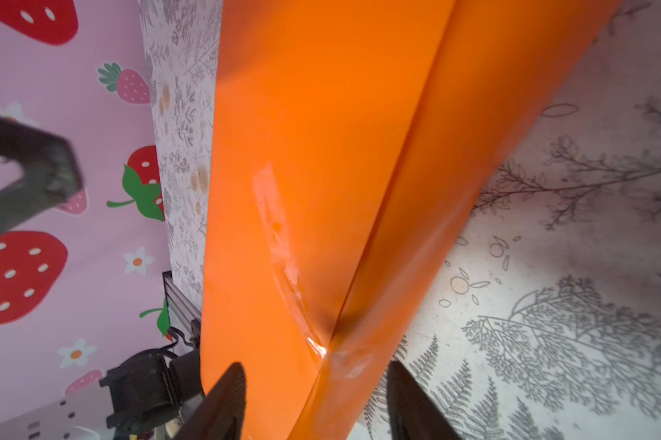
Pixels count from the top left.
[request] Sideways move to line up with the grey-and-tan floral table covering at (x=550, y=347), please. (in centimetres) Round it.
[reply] 10 to the right
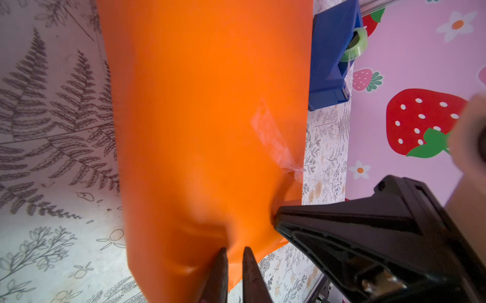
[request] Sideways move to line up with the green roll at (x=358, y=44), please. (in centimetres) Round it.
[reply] 20 to the right
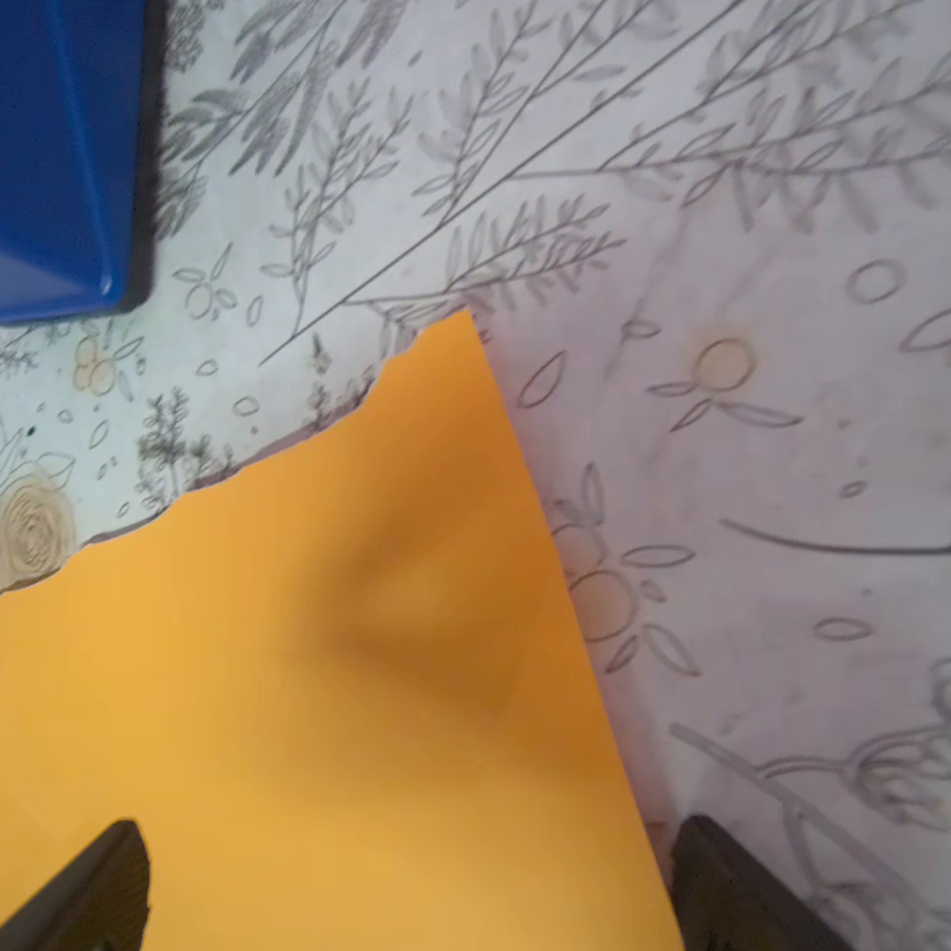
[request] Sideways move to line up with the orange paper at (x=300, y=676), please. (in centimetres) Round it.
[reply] 2 to the left
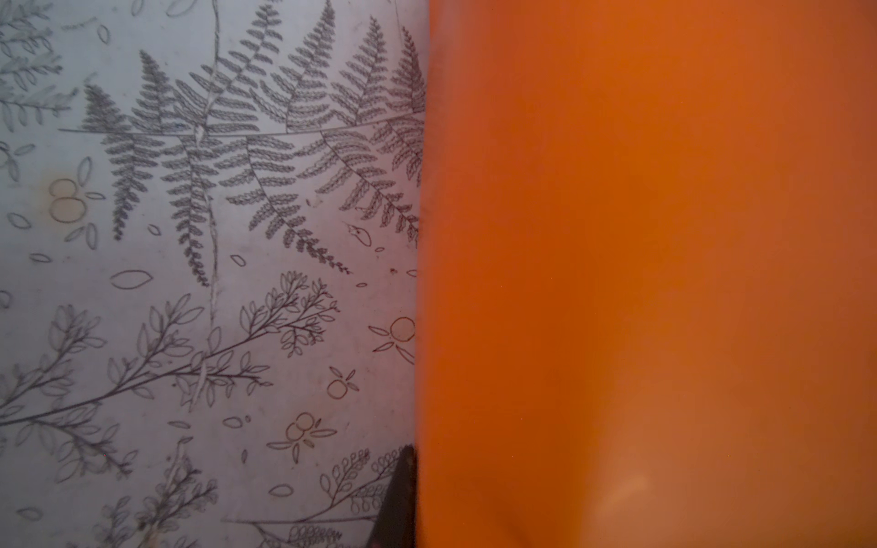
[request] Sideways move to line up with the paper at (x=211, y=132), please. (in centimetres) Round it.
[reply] 7 to the left
